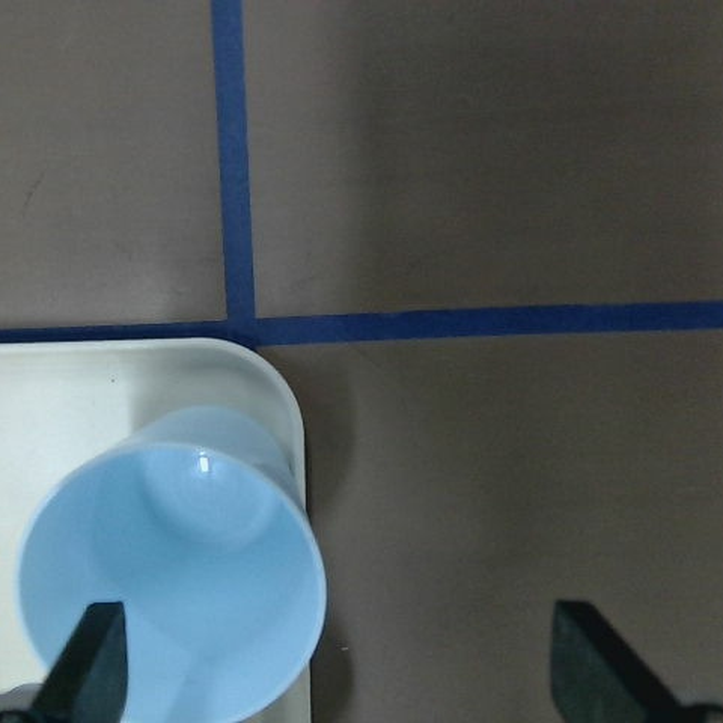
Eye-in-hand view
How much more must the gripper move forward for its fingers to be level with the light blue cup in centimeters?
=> 9.4 cm.
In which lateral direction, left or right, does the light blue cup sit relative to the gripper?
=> Left.
